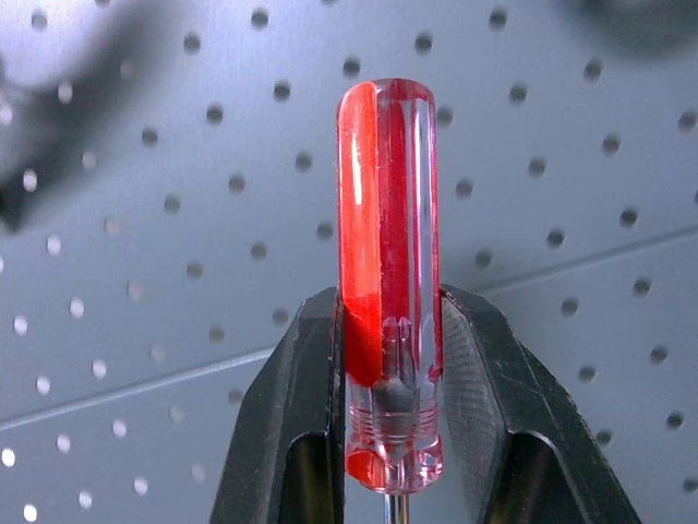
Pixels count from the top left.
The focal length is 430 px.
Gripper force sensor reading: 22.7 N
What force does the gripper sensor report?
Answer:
22.7 N
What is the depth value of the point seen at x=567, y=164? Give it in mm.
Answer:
147 mm
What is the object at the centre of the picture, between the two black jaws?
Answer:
A screwdriver
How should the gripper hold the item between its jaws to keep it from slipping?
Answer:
Firmly and squarely by the handle
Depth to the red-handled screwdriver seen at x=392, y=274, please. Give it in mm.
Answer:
85 mm
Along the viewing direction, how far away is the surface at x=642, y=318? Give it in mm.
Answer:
151 mm
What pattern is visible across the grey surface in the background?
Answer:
Rows of small round holes
